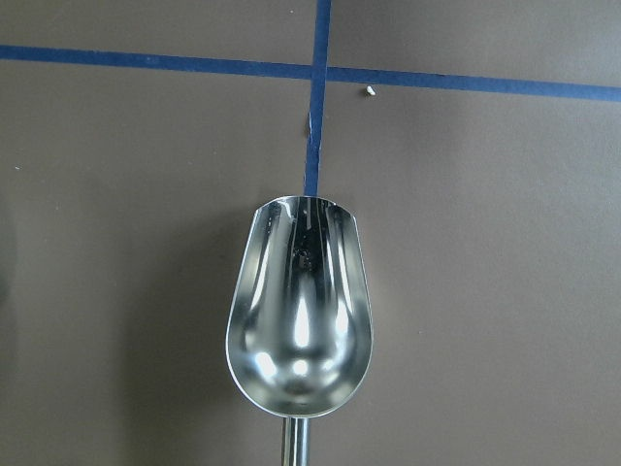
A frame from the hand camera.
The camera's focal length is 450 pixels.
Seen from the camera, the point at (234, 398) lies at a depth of 34 cm.
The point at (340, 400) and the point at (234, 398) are 9 cm apart.
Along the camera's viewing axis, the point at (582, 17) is 32 cm out.
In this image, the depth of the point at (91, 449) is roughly 34 cm.
